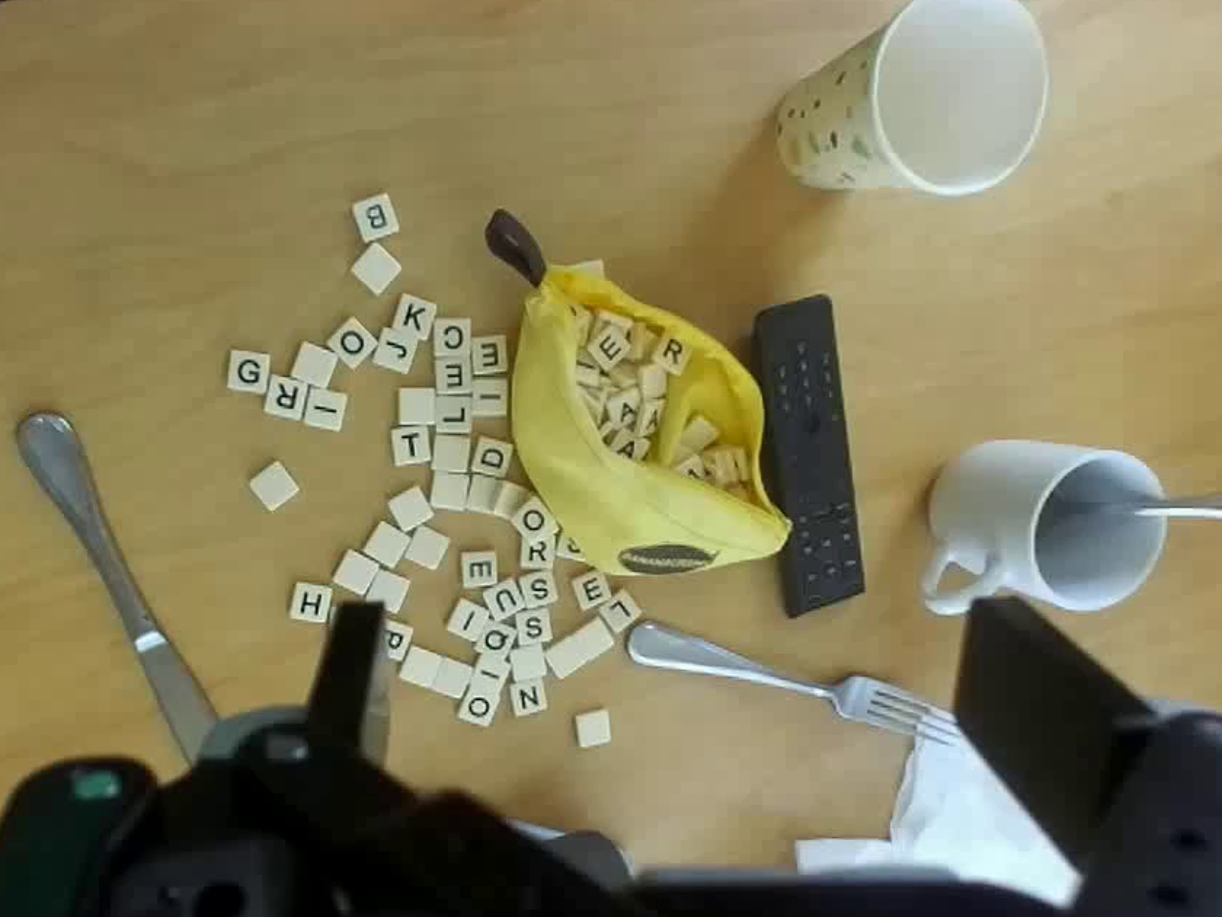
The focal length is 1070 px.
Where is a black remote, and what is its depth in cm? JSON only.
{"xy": [797, 354], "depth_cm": 56.6}
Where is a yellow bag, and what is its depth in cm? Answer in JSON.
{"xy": [655, 521], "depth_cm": 54.3}
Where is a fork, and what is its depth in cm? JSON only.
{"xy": [869, 700], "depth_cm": 63.0}
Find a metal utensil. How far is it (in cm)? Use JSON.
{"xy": [47, 434], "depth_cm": 50.4}
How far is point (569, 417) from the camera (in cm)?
52.2
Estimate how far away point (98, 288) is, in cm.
50.4
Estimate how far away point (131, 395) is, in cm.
51.6
